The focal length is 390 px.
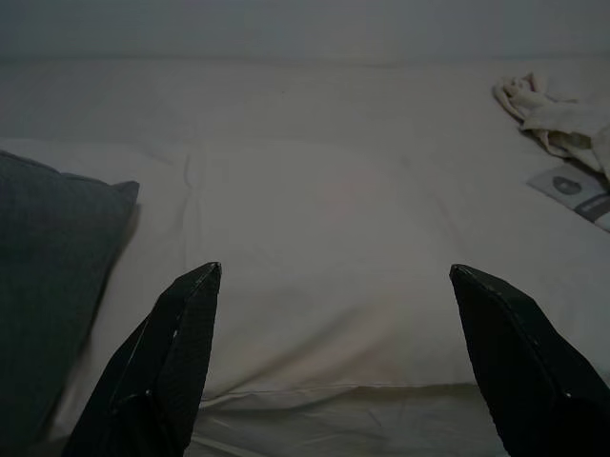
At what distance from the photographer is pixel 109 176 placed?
0.467m

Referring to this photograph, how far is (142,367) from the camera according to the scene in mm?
70

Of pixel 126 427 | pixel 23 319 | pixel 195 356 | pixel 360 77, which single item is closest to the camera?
pixel 126 427

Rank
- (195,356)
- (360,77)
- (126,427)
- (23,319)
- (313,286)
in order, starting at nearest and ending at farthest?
(126,427) → (195,356) → (23,319) → (313,286) → (360,77)

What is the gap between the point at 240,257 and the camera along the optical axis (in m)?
0.389

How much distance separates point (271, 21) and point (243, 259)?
2.377 ft

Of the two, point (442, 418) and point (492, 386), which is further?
point (442, 418)

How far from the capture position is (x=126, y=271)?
362mm

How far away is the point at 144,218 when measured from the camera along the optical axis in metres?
0.414

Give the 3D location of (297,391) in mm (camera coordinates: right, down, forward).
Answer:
(-5, 153, 351)

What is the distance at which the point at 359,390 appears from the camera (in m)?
0.367

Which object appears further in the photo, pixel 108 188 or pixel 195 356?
pixel 108 188

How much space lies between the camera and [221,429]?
414 mm

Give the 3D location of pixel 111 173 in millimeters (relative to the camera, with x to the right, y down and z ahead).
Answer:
(-234, -59, 472)

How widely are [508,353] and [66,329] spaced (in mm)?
332

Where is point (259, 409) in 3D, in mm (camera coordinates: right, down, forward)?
(-44, 189, 390)

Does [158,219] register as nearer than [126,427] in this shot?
No

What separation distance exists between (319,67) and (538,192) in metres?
0.553

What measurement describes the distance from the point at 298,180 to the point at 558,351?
17.27 inches

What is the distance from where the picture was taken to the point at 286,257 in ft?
1.300

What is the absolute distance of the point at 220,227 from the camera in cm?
41.7

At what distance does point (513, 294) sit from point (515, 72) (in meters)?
1.049

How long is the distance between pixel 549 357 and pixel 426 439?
46.8 centimetres
